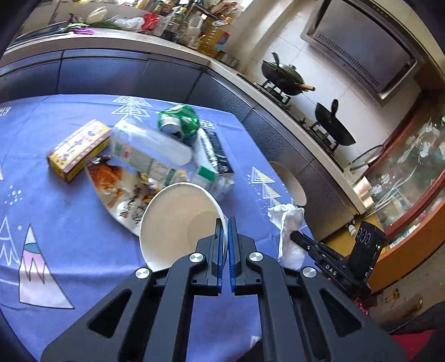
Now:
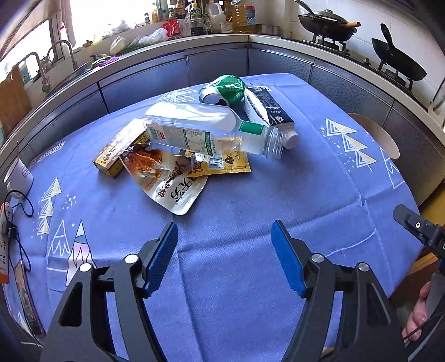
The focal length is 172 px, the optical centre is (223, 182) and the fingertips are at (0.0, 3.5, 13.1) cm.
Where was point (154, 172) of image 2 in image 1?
[115, 191]
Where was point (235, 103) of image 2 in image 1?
[188, 138]
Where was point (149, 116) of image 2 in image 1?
[120, 132]
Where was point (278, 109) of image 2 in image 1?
[225, 158]
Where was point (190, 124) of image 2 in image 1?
[158, 154]
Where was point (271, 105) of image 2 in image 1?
[220, 153]
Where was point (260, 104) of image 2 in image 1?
[211, 149]
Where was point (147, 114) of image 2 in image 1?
[119, 128]
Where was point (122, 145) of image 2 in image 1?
[81, 148]
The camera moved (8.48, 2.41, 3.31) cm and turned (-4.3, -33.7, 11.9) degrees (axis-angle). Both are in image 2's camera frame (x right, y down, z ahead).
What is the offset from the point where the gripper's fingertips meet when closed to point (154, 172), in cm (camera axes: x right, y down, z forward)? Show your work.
Match in image 1: (115, 191)
Lens distortion: too large to triangulate
Depth by eye ~ 21.7 cm
Right of the camera ~ -9.2 cm
Down from the camera ~ -1.3 cm
From the fingertips = (right, down, depth) - fingertips = (-9.2, -1.3, 21.7) - (0.0, 3.5, 13.1) = (-9.2, -4.8, 8.6) cm
If I closed now, would that point be between the fingertips? no
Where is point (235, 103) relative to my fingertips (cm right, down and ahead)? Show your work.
Match in image 1: (188, 138)
Lens distortion: too large to triangulate
Depth by eye ~ 29.3 cm
Right of the camera ~ 2.3 cm
Down from the camera ~ -14.5 cm
From the fingertips = (right, down, depth) - fingertips = (2.3, -14.5, 29.3) - (0.0, 3.5, 13.1) = (2.3, -18.0, 16.2) cm
If I closed now, would that point be between the fingertips? no
